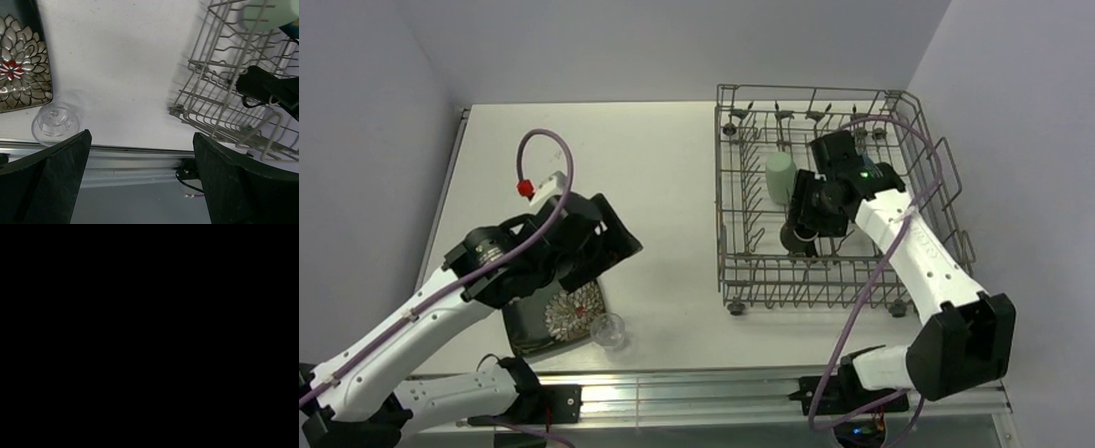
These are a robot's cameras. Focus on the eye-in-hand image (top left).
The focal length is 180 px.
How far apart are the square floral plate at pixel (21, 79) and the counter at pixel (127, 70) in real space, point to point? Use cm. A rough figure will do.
Roughly 18 centimetres
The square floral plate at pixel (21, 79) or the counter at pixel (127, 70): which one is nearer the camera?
The square floral plate
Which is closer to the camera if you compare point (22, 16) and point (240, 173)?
Point (240, 173)
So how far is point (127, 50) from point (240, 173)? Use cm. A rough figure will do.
Roughly 32 centimetres
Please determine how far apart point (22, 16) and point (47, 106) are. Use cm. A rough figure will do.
Roughly 14 centimetres
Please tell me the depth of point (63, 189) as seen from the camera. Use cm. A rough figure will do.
Roughly 10 centimetres
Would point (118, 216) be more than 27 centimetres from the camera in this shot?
Yes
